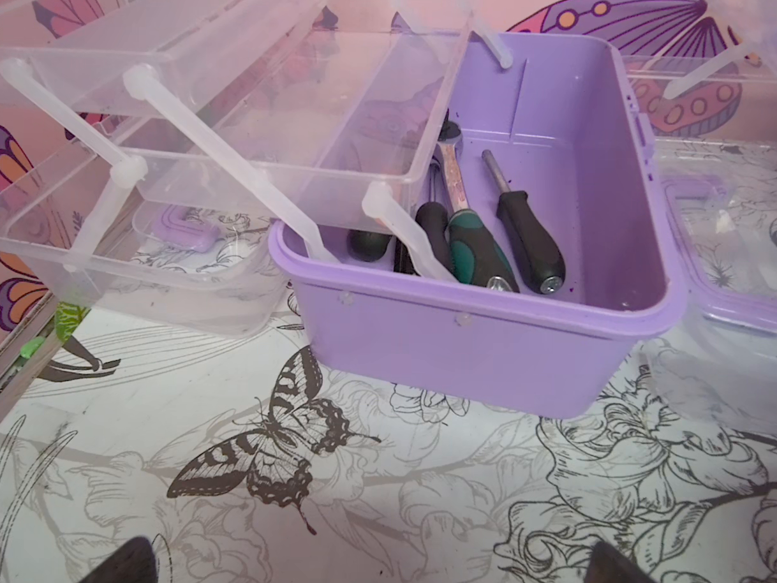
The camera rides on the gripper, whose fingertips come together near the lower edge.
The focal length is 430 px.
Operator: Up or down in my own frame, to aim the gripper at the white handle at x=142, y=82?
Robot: up
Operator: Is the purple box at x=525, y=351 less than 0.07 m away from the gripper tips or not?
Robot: no
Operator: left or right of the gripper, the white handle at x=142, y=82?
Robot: left
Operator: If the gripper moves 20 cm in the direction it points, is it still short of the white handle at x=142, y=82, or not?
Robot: no
